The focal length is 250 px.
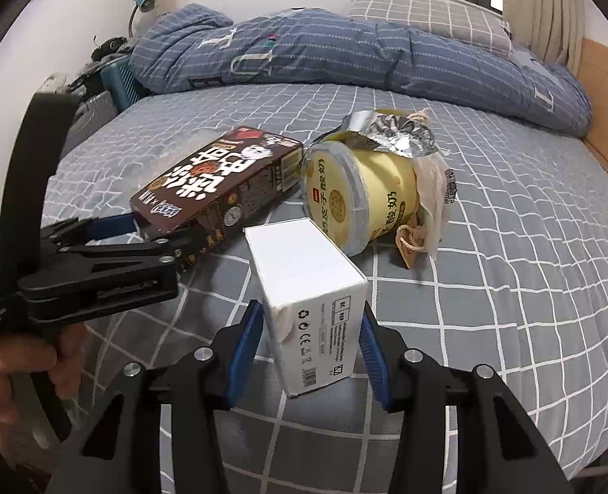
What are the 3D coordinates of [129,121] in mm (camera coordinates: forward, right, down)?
(586, -574, -406)

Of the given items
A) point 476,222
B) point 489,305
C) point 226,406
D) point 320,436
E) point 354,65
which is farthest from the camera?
point 354,65

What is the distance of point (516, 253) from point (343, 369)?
0.711 feet

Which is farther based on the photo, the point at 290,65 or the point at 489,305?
the point at 290,65

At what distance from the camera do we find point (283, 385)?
4.82 inches

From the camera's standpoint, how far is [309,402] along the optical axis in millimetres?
121

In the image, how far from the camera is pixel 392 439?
0.328 feet

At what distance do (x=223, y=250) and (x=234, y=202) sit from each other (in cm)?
4.9

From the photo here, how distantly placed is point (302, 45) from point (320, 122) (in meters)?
0.362

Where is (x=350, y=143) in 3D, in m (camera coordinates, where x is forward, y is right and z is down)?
(0.152, 0.030, -0.068)

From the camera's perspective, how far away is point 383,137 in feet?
0.443

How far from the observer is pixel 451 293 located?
0.165m

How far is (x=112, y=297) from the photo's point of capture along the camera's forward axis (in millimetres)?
89

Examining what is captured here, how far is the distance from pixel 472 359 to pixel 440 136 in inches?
15.51

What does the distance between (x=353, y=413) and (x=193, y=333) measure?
119 millimetres

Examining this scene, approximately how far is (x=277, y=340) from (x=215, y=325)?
8.4 centimetres

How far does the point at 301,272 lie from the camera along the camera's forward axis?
0.103 m

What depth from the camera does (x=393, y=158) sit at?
0.160 metres

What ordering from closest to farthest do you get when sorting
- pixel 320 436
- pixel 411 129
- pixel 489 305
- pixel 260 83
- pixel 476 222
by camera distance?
1. pixel 320 436
2. pixel 411 129
3. pixel 489 305
4. pixel 476 222
5. pixel 260 83

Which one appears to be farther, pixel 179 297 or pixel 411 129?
pixel 179 297

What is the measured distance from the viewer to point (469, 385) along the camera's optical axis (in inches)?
2.32

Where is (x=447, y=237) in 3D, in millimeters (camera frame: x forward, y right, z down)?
(203, 132, -9)

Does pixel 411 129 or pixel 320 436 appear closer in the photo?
pixel 320 436
